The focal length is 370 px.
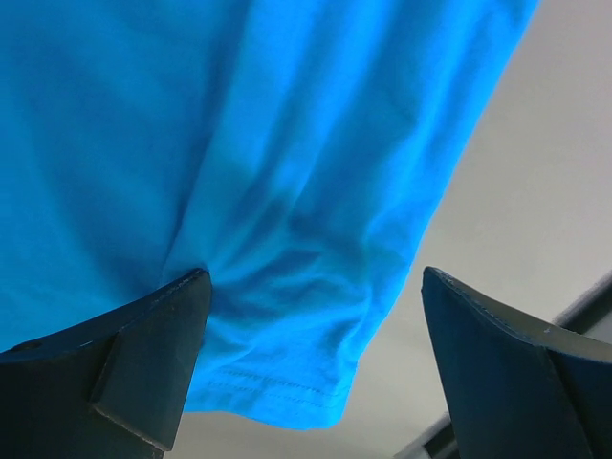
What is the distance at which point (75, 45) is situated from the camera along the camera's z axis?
4.10 inches

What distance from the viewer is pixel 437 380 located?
0.240 meters

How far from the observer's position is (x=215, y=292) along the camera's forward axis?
0.151 meters

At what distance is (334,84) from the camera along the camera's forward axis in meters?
0.123

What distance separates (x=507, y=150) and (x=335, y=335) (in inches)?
4.42

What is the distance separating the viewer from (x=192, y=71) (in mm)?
114

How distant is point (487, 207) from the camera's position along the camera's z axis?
0.574 feet

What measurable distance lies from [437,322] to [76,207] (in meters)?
0.129

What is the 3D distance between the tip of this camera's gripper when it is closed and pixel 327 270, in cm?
0.7

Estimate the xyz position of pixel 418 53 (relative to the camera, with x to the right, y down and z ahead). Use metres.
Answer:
(0.036, -0.059, 0.123)

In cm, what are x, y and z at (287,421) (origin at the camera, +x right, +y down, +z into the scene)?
(-1.2, 9.5, 18.6)

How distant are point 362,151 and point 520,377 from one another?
0.286 feet

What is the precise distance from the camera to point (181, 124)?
0.121m

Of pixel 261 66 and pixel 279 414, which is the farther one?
pixel 279 414

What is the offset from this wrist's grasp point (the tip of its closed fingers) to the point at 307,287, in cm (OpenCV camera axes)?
(-0.2, 0.5, 0.6)

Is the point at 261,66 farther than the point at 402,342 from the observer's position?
No

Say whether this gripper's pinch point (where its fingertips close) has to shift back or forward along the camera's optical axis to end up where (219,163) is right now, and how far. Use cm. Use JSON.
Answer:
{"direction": "back", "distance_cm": 2.4}

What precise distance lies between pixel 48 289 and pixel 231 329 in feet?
0.227

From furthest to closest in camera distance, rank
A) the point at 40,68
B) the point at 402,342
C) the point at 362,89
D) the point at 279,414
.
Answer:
the point at 402,342
the point at 279,414
the point at 362,89
the point at 40,68

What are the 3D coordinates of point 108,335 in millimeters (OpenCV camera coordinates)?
(-45, 23, 82)

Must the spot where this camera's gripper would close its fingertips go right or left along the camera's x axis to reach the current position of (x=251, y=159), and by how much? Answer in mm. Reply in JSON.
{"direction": "left", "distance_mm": 21}

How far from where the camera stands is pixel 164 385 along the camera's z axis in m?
0.108

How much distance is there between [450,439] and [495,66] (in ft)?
0.910

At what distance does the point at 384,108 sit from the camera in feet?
0.429

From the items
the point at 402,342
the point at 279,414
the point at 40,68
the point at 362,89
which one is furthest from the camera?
the point at 402,342
